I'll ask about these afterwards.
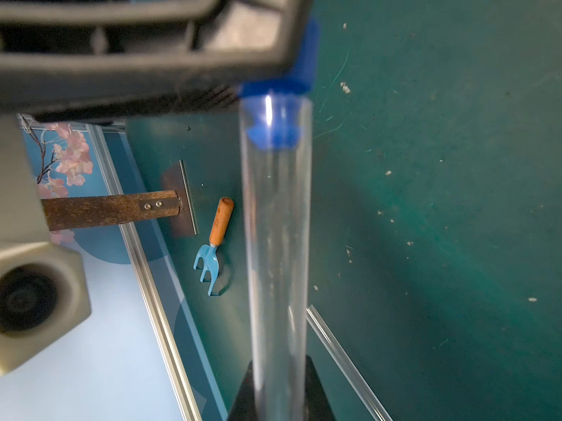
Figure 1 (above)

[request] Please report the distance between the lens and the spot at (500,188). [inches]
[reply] 5.8
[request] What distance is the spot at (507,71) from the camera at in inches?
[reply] 5.5
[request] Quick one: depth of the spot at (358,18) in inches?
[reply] 7.7
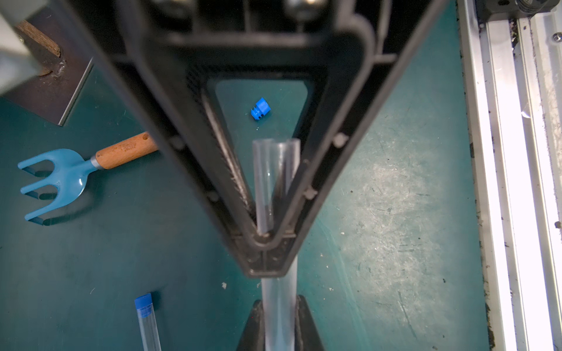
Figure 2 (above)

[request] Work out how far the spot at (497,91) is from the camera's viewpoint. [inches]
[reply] 8.2
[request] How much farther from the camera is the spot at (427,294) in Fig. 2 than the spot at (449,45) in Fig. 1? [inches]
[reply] 1.4
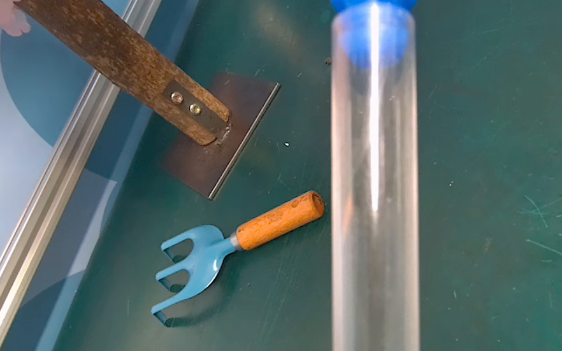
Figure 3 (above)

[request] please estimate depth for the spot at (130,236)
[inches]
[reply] 20.9
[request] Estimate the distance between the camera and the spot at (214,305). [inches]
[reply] 15.3
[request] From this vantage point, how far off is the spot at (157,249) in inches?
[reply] 19.1
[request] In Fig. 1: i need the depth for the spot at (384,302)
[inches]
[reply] 8.3
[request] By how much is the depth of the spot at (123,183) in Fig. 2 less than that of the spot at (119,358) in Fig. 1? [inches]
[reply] 8.5
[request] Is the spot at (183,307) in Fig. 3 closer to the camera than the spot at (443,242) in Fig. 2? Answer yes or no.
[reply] no
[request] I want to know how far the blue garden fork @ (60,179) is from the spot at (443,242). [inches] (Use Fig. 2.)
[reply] 16.4
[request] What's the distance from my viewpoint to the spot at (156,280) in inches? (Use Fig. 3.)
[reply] 18.2
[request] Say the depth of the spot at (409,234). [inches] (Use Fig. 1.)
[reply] 7.4
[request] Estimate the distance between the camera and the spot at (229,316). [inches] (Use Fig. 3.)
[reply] 14.6
